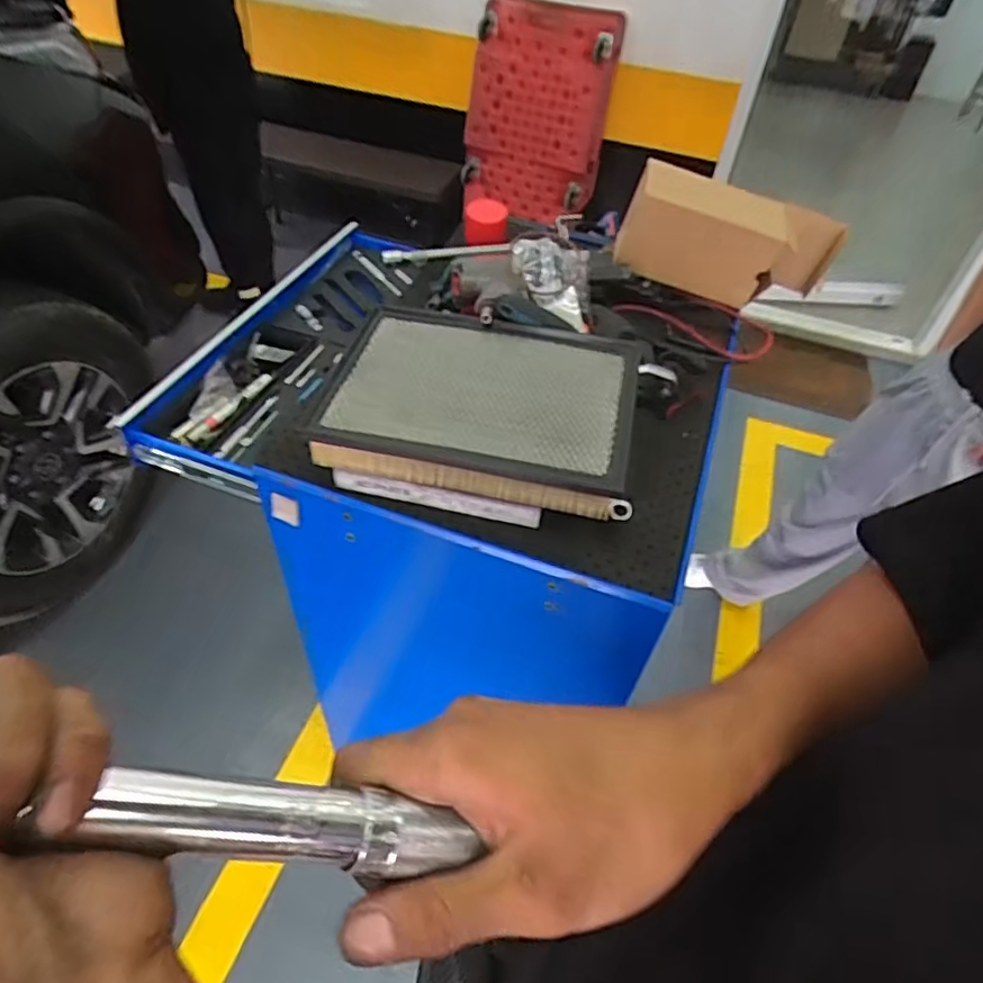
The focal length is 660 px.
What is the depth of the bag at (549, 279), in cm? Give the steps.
Edges: (512, 243), (588, 332)
Actual size ≈ 14.3 cm
Size in pixels = √((588 − 512)² + (332 − 243)²) = 117 px
Distance = focal length × actual size ÷ size in pixels = 660 × 14.3 ÷ 117 = 80.7 cm
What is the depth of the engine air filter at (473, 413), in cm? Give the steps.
Edges: (328, 386), (632, 436)
Actual size ≈ 33.5 cm
Size in pixels = √((632 − 328)² + (436 − 386)²) = 308 px
Distance = focal length × actual size ÷ size in pixels = 660 × 33.5 ÷ 308 = 71.8 cm
